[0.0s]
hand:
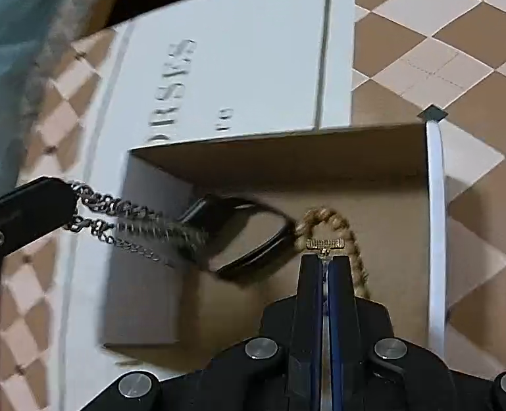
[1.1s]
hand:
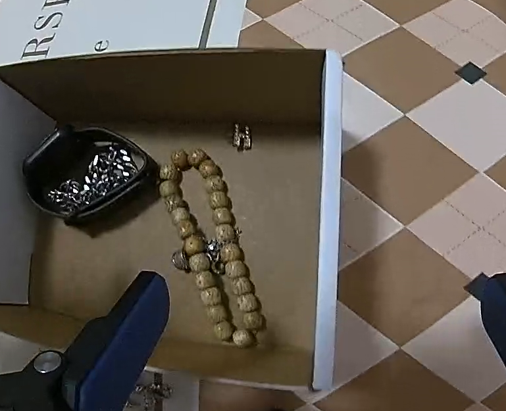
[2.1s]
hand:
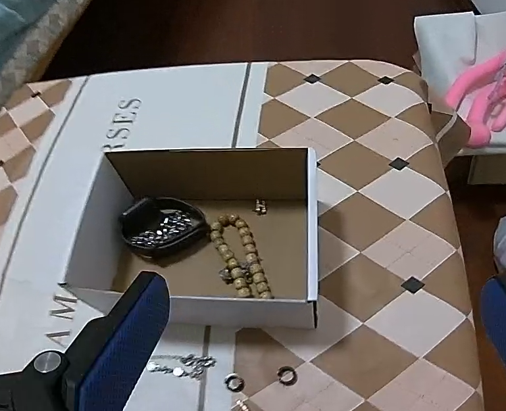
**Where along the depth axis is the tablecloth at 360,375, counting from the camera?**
About 0.27 metres

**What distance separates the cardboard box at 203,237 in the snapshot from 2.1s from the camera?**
About 0.35 metres

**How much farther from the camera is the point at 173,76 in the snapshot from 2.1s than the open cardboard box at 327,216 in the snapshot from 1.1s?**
0.35 metres

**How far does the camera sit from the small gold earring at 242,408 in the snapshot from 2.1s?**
About 0.27 metres

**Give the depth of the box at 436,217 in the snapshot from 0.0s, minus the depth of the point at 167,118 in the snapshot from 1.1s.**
-0.07 metres

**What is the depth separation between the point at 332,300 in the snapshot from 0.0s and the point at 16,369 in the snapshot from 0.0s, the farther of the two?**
About 0.26 metres

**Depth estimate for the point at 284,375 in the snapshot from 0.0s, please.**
About 0.08 metres

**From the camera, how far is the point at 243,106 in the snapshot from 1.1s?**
About 0.19 metres

